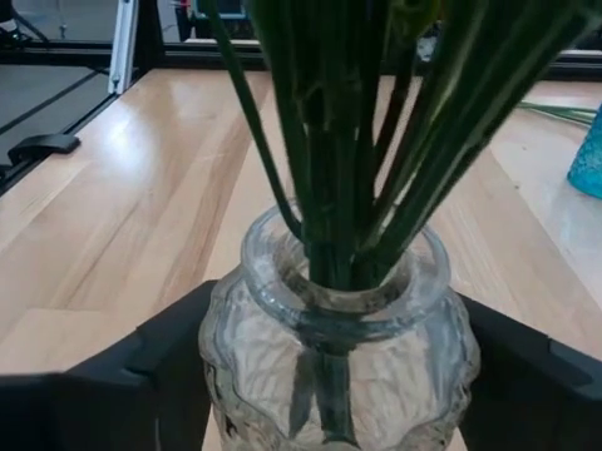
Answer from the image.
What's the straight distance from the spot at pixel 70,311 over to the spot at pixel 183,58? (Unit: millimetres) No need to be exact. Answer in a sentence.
The distance from the spot at pixel 70,311 to the spot at pixel 183,58 is 475 millimetres.
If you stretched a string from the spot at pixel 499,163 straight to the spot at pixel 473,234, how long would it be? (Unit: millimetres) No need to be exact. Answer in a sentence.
A string stretched from the spot at pixel 499,163 to the spot at pixel 473,234 would measure 125 millimetres.
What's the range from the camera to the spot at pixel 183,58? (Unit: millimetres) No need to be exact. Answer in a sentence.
The spot at pixel 183,58 has a depth from the camera of 594 millimetres.
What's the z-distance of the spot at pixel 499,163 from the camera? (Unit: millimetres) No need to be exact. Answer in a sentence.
The camera is separated from the spot at pixel 499,163 by 378 millimetres.
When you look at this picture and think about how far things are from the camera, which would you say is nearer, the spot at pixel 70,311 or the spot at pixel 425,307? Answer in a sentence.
Between the spot at pixel 70,311 and the spot at pixel 425,307, the one that comes first in depth is the spot at pixel 425,307.
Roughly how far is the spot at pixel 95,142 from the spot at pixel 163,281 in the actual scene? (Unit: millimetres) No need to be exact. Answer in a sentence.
Measured point to point, the spot at pixel 95,142 and the spot at pixel 163,281 are 229 millimetres apart.
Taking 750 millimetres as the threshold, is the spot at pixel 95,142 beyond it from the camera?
nope
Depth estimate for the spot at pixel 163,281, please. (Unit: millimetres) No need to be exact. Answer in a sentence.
The spot at pixel 163,281 appears at a camera distance of 246 millimetres.
